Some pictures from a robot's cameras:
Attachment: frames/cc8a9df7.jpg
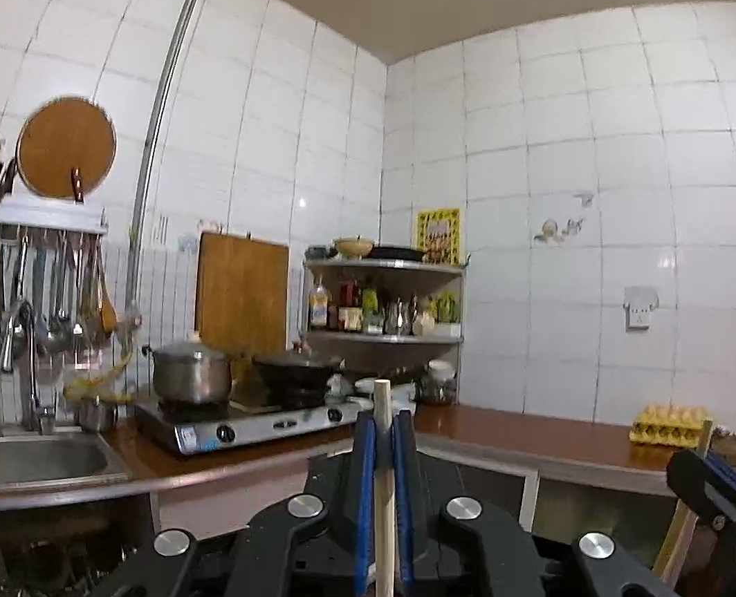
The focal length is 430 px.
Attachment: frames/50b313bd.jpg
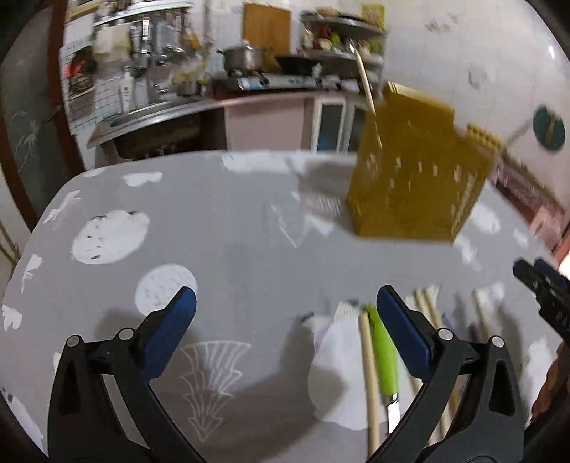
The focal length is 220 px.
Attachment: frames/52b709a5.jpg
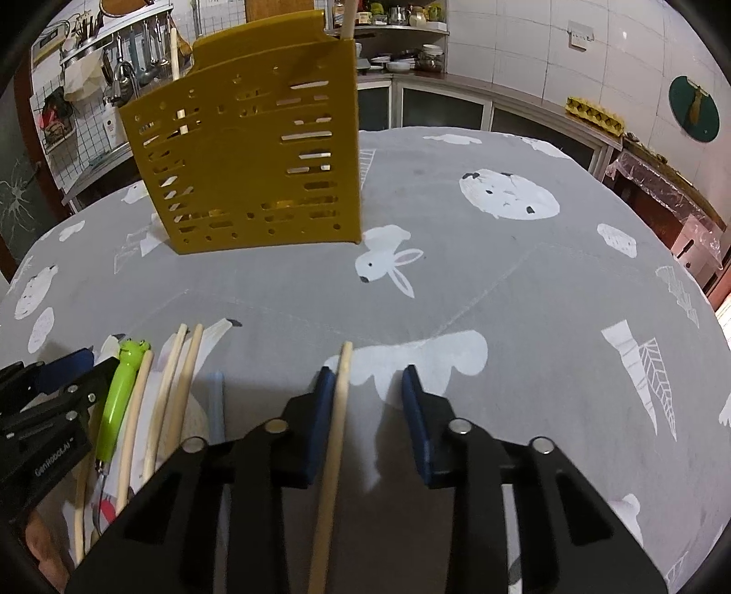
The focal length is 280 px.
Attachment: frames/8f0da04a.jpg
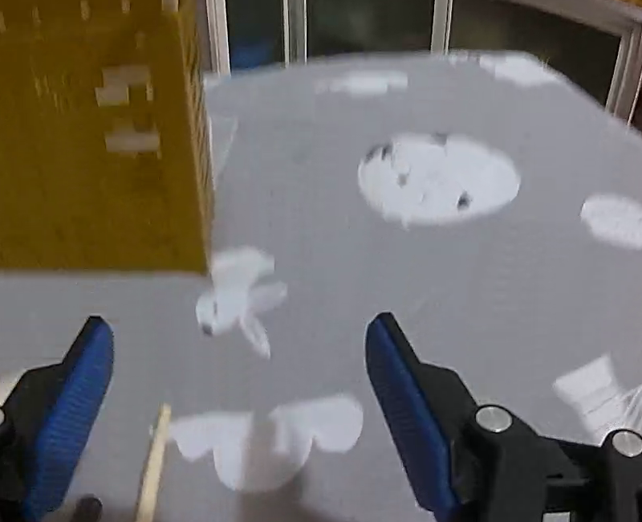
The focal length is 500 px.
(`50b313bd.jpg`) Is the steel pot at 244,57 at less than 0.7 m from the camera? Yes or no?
no
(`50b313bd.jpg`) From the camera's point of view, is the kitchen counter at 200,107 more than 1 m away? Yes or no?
no
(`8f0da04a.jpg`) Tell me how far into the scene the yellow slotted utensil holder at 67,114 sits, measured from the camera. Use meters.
Around 0.18 m.
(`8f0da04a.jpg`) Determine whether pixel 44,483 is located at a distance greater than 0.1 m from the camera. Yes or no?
no
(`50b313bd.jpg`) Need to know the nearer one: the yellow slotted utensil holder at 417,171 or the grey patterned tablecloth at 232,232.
Going with the yellow slotted utensil holder.
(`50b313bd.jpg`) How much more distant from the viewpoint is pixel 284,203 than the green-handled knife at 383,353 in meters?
Close to 0.13 m.
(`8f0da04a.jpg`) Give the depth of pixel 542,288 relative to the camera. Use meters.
That's 0.24 m.
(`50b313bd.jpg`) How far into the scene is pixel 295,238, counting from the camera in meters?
Looks like 0.23 m.
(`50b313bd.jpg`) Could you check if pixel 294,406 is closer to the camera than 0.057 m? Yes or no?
no
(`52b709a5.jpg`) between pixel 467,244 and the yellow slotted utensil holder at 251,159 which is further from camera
The more distant is pixel 467,244.
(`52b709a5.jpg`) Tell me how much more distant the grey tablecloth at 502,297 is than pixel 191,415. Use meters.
That's about 0.04 m.
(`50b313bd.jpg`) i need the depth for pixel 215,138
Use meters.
That's 1.01 m.
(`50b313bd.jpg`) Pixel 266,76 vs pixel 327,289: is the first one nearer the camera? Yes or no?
no
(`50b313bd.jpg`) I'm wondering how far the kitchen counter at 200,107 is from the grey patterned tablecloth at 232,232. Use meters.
Estimated: 0.80 m.
